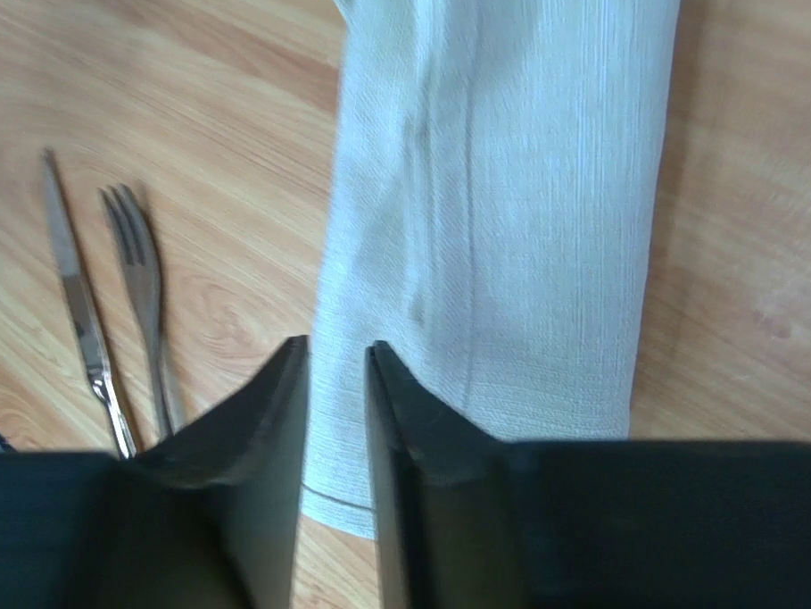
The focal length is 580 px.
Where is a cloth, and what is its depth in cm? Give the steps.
Pixel: (507, 58)
Edges: (325, 241), (647, 258)
Span in the image = √((647 - 325)² + (258 - 241)²) = 322 px
Actual span ≈ 9.3 cm
Distance from the camera = focal length × actual span / span in the image = 580 × 9.3 / 322 = 16.8 cm
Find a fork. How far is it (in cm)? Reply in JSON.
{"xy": [129, 228], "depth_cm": 24.6}
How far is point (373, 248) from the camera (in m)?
0.180
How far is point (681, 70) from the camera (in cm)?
14.3
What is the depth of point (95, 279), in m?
0.273
